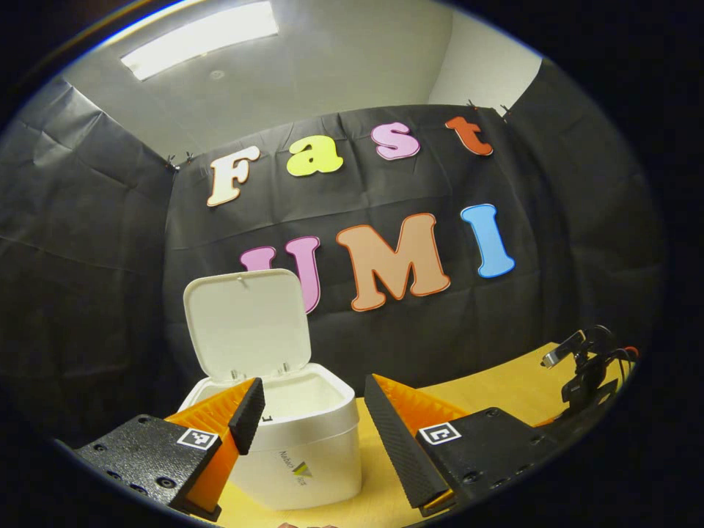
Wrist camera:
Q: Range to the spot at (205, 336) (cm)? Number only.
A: 28.7
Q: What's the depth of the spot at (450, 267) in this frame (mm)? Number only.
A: 683
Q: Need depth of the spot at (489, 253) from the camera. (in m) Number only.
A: 0.667
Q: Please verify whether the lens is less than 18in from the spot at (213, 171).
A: no
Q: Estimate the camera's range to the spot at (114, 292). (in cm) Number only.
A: 43.4
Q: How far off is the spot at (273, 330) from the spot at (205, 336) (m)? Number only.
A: 0.110
